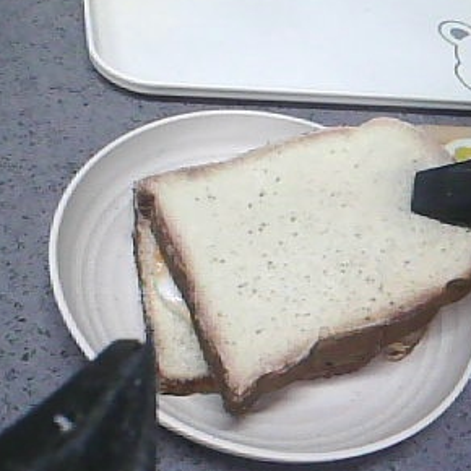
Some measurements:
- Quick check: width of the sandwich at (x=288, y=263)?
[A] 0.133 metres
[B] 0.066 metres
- A
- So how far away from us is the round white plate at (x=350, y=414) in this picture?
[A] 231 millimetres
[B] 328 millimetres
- B
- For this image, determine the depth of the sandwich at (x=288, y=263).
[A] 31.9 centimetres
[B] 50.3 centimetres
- A
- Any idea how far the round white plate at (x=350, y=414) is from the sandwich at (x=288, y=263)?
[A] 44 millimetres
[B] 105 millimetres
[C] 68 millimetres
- C
